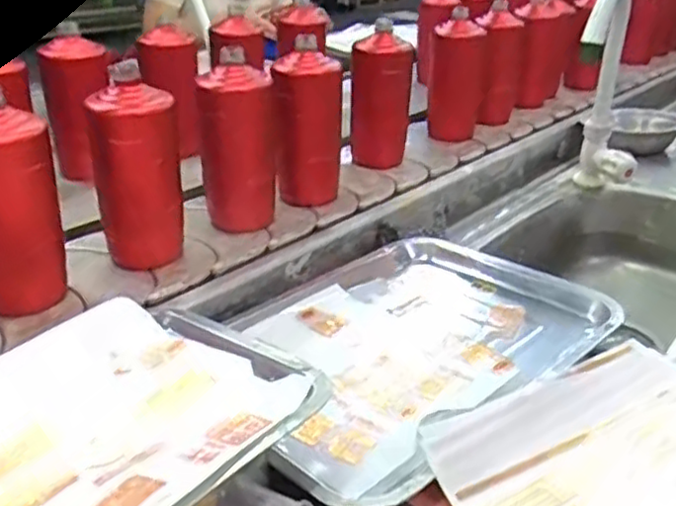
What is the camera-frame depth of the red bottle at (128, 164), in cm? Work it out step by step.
Edge pixels: (124, 60), (150, 269)
True size parallel to the image plane ≈ 20.6 cm
Size in the image = sqrt((150 - 124)^2 + (269 - 60)^2) = 211 px
Focal length ≈ 700 px
Distance = focal length * true size / size in the image = 700 * 20.6 / 211 = 68.3 cm
